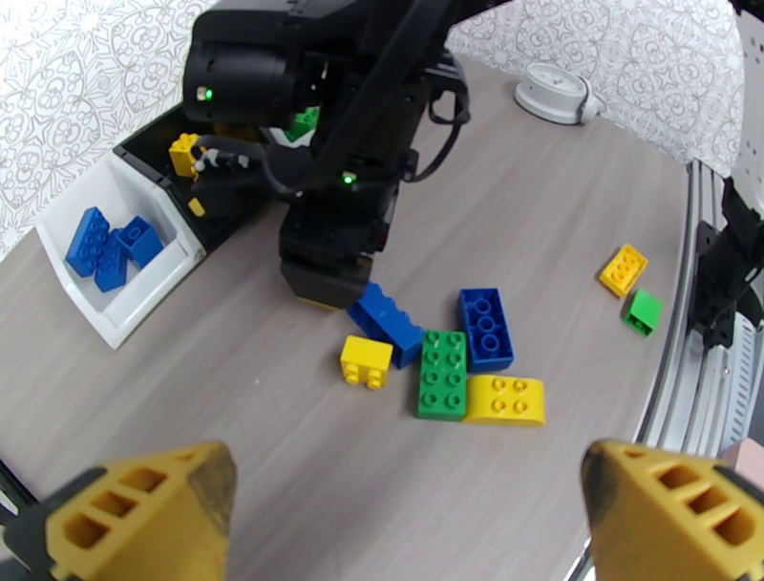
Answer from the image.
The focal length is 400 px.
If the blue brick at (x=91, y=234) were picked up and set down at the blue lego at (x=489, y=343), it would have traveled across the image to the right.
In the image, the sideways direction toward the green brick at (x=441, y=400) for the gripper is right.
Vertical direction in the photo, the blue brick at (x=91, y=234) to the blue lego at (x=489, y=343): down.
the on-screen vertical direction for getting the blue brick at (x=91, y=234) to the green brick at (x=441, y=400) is down
